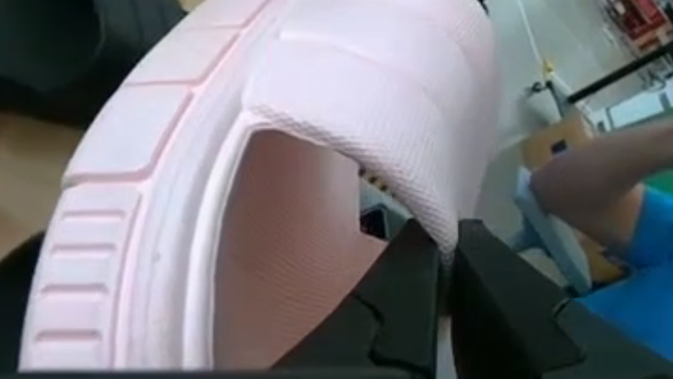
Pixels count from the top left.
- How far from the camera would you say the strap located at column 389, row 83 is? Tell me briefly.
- 4.3 inches or so.
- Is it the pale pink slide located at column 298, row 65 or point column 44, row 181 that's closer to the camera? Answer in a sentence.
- The pale pink slide located at column 298, row 65 sits closer.
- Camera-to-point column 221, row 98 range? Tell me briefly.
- About 4.2 inches from the camera.
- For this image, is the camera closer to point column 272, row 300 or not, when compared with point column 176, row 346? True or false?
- false
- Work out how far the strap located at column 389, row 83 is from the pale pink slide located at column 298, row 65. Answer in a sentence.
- My estimate is 0.7 inches.
